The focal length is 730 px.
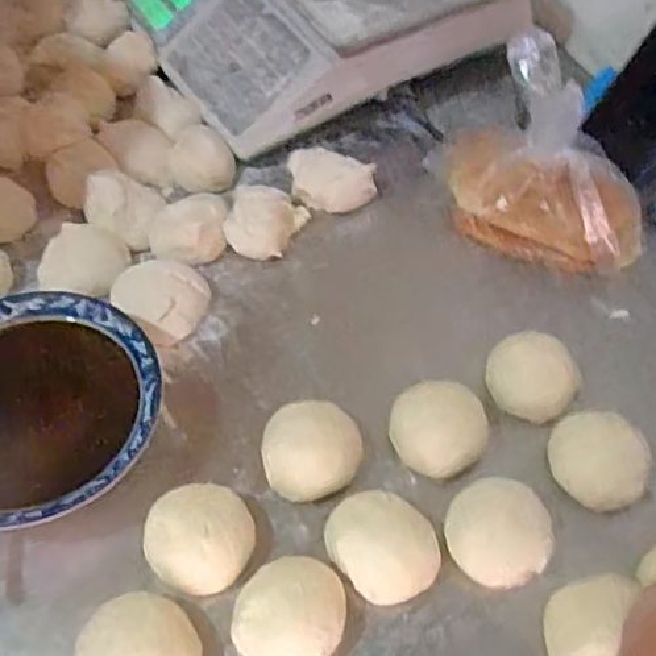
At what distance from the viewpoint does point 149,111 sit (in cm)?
70.9

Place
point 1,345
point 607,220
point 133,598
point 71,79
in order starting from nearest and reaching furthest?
point 133,598, point 1,345, point 607,220, point 71,79

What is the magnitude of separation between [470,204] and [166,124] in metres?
0.300

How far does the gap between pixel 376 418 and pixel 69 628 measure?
255 mm

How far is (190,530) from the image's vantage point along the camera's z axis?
1.502ft

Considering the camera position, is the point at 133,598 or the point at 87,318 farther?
the point at 87,318

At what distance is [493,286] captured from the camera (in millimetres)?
628

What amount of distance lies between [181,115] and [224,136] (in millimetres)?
53

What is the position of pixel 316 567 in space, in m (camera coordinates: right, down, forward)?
(-0.007, 0.151, 0.466)

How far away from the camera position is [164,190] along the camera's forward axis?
0.683m

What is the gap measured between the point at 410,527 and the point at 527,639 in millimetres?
97

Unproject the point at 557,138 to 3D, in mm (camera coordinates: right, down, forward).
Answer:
(165, -136, 524)

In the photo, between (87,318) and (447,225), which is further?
(447,225)

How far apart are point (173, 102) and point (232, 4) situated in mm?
123

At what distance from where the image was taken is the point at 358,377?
22.93 inches

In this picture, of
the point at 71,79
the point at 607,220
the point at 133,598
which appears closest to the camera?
the point at 133,598

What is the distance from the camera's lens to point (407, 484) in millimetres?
521

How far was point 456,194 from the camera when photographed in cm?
67.2

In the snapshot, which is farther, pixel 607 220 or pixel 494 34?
pixel 494 34

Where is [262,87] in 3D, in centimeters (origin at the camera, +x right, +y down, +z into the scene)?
(-6.2, -23.0, 70.2)

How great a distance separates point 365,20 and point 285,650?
1.786 ft

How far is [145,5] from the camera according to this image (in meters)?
0.810

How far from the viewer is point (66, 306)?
54.6cm
